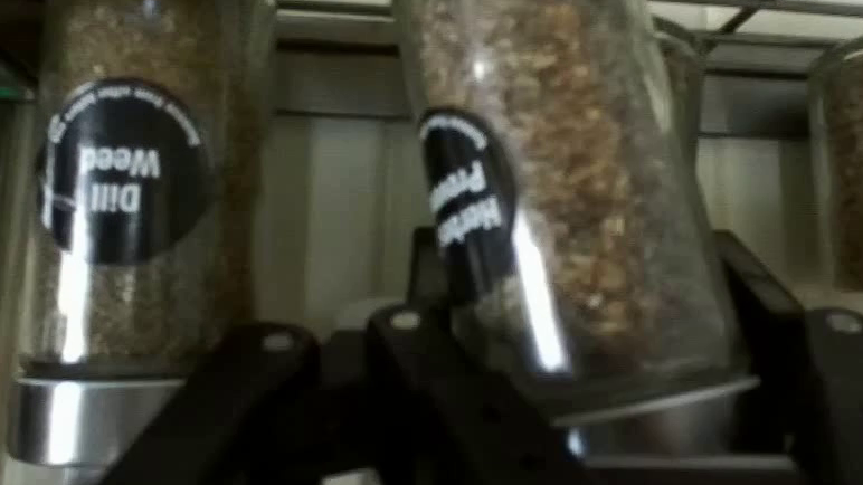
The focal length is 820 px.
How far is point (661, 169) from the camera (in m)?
0.133
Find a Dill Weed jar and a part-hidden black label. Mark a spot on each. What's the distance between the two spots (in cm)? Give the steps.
Dill Weed jar: pixel (155, 110), depth ≈ 14.0 cm
Part-hidden black label: pixel (125, 154), depth ≈ 13.8 cm
Gap across the image ≈ 0.9 cm
Depth gap = 14.0 - 13.8 = 0.2 cm
Total distance = sqrt(gap across the image^2 + depth gap^2) = sqrt(0.9^2 + 0.2^2) = 0.9 cm
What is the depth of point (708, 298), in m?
0.130
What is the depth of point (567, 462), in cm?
8.7
